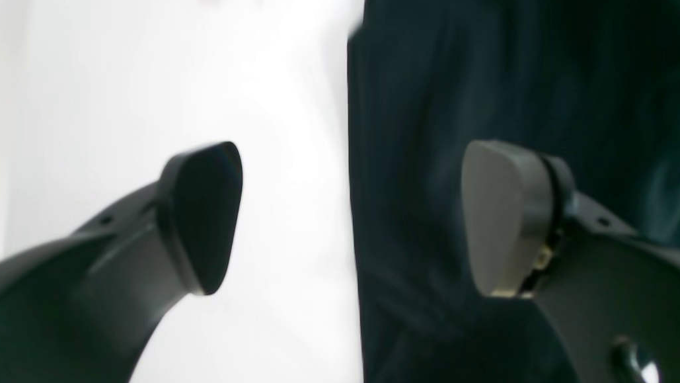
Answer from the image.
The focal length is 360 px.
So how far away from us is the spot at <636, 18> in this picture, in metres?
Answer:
Roughly 0.261 m from the viewpoint.
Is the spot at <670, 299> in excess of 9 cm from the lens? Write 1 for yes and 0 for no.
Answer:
0
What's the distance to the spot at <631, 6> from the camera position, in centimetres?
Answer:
The spot at <631, 6> sits about 26.3 cm away.
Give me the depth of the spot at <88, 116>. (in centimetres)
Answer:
The camera is 31.2 cm from the spot at <88, 116>.
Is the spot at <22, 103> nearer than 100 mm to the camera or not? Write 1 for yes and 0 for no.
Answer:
0
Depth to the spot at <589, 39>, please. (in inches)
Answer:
Depth: 10.6 in.
